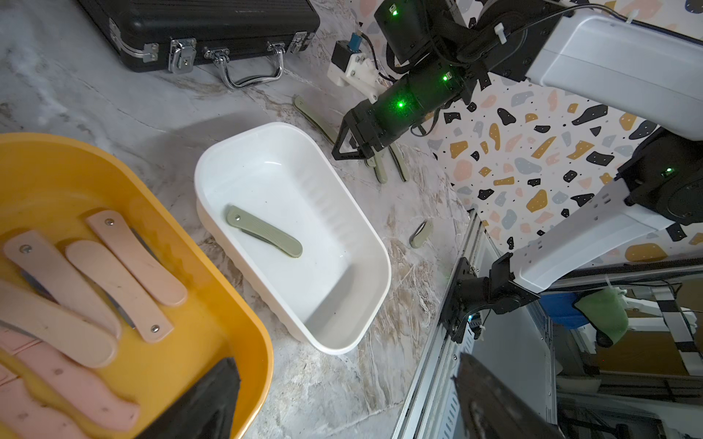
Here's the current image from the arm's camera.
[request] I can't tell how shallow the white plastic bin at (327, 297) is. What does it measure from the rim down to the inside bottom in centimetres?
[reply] 6
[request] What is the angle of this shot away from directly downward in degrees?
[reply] 46
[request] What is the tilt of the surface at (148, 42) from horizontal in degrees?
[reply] 86
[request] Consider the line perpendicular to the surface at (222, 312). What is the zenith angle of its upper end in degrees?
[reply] 82
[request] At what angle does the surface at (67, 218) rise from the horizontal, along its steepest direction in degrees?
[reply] 2
